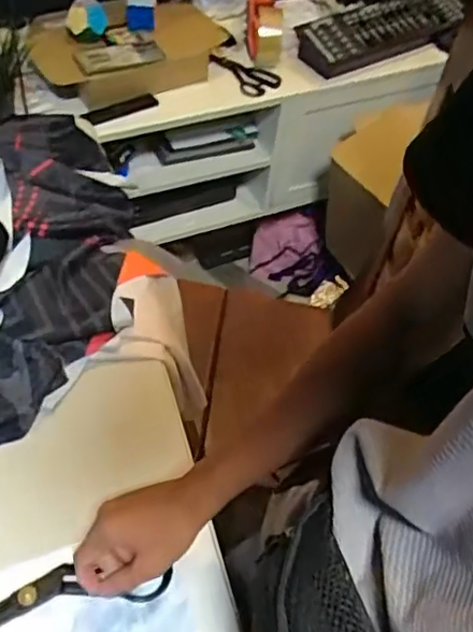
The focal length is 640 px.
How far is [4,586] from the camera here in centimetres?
59.8

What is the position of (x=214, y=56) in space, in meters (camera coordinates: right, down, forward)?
(-0.046, -0.542, 1.311)

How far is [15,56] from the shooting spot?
1022 mm

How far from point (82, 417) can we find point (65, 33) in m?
0.883

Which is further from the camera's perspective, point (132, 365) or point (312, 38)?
point (312, 38)

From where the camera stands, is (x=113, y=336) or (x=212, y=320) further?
(x=212, y=320)

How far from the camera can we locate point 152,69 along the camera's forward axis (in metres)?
1.220

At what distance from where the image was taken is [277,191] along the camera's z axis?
1.544 metres

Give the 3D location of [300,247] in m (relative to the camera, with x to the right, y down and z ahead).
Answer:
(0.177, -0.191, 1.788)

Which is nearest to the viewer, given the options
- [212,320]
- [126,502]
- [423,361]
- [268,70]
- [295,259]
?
[423,361]

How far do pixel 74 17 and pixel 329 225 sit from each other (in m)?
0.786

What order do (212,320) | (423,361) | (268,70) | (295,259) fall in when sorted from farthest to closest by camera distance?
(295,259) → (268,70) → (212,320) → (423,361)

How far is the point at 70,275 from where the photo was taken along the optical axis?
0.764 m

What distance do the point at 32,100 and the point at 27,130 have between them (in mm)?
279

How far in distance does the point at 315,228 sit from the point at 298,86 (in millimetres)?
490

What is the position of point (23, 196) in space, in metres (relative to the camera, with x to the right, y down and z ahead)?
(-0.270, -0.152, 0.793)

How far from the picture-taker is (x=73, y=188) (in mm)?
828

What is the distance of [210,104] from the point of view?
129.8cm

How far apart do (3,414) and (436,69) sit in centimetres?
127.2

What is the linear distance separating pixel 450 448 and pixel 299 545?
0.466 ft

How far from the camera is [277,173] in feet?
4.893

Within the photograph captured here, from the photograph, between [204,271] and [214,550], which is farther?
[204,271]

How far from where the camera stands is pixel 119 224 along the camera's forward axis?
864 mm
